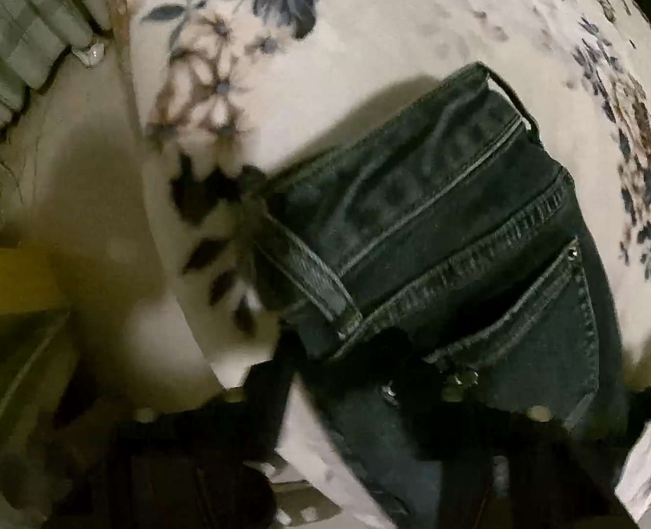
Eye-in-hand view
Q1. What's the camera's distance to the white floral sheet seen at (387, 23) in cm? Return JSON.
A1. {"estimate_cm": 13.5}

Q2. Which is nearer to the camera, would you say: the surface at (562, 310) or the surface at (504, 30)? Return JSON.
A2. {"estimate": "surface at (562, 310)"}

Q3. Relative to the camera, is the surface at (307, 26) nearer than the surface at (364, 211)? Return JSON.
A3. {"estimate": false}

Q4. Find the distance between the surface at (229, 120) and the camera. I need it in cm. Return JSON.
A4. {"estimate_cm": 13.6}

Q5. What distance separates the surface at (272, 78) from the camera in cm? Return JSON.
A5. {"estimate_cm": 14.0}

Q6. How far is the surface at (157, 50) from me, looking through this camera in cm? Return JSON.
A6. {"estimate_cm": 12.4}

